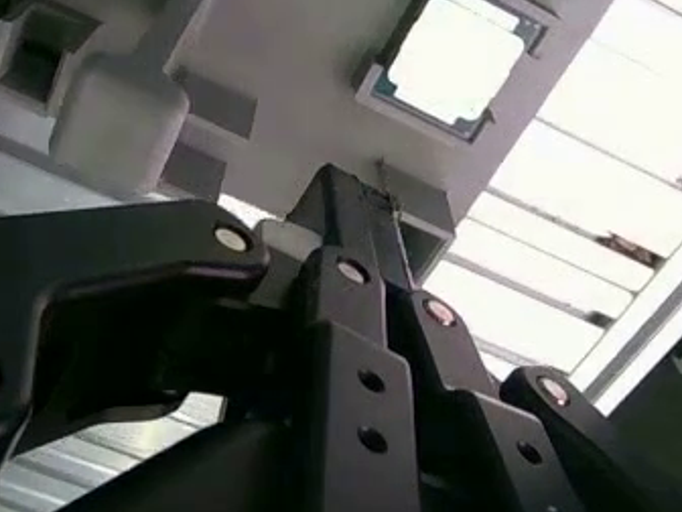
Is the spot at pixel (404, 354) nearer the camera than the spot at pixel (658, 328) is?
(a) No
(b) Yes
(b) Yes
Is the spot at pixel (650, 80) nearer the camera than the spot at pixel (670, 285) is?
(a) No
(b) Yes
(b) Yes
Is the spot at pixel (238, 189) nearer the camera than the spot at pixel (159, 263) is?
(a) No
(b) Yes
(a) No
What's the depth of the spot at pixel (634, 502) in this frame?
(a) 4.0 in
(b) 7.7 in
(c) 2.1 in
(a) 4.0 in
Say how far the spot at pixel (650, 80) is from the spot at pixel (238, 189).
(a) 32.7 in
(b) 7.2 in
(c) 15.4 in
(b) 7.2 in
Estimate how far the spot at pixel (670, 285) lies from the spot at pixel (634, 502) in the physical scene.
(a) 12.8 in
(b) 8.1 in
(a) 12.8 in
